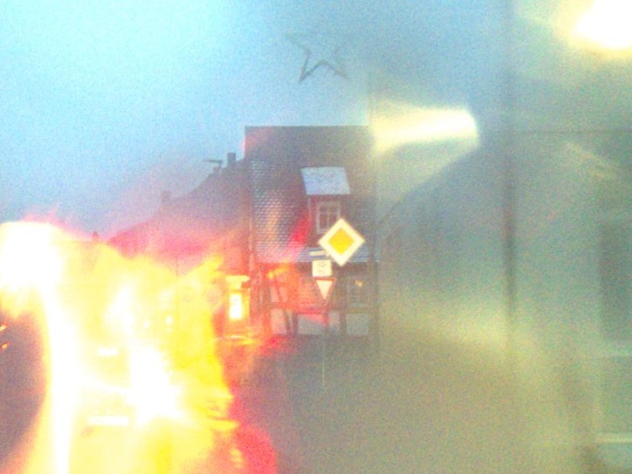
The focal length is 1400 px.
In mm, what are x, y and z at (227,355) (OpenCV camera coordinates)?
(-2633, 3343, 41382)

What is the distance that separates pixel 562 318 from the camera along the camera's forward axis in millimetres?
14220

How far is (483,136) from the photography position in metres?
14.3

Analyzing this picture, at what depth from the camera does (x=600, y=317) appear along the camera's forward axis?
14.3 m

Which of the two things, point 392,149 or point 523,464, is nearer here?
point 523,464

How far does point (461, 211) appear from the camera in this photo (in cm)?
1432

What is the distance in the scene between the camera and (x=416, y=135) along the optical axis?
18.2 metres

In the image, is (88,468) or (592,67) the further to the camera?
(88,468)

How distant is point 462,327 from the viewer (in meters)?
14.2

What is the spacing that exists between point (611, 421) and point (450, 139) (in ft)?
10.6

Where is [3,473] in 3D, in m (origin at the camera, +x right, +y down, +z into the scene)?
(-3.89, 2.80, 17.06)

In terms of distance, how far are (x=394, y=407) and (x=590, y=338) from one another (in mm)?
8092

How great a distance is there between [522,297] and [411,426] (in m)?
5.55

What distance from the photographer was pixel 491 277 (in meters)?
14.2

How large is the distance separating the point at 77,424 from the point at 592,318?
6666 mm

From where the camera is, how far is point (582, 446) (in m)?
14.1

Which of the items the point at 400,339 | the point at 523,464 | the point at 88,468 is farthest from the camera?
the point at 400,339

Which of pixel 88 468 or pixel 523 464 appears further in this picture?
pixel 88 468

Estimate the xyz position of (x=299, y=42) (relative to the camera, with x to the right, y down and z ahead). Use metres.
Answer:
(-0.30, -3.10, 23.99)

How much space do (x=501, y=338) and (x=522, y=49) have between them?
108 inches

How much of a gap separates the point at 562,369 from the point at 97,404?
20.0 ft

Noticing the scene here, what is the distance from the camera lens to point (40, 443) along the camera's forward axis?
17291 millimetres

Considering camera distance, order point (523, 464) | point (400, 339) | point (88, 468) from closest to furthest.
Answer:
point (523, 464)
point (88, 468)
point (400, 339)
